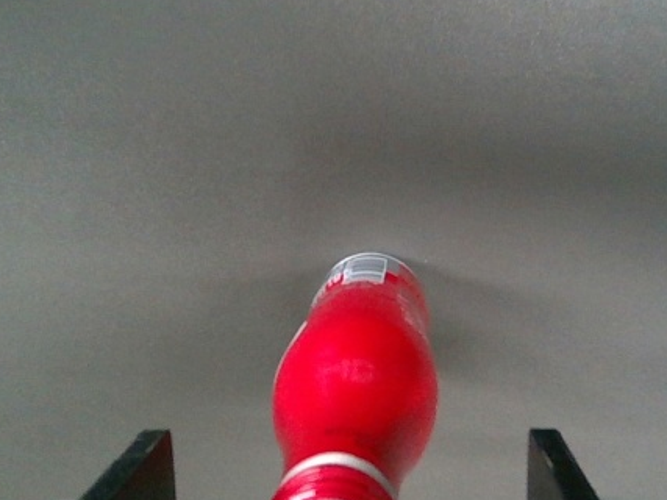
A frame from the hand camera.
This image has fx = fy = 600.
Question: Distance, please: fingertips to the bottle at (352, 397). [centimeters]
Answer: roughly 1.4 centimeters

